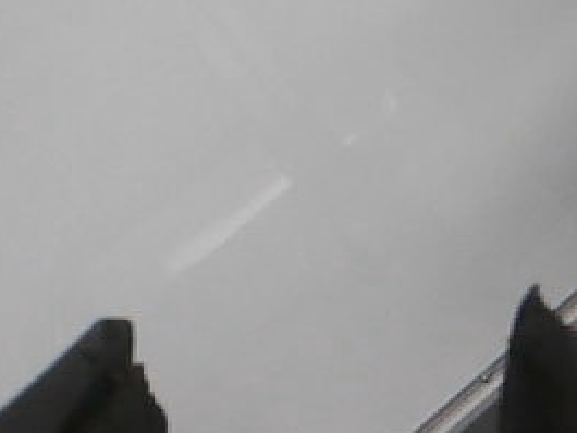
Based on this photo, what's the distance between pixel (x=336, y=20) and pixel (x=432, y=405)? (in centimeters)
17.6 cm
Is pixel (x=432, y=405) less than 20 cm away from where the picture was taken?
no
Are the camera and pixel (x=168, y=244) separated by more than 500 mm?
no
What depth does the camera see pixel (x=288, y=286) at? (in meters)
0.385 m
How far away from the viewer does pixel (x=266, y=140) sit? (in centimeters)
35.7 cm
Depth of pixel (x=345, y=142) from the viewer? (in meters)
0.372 m
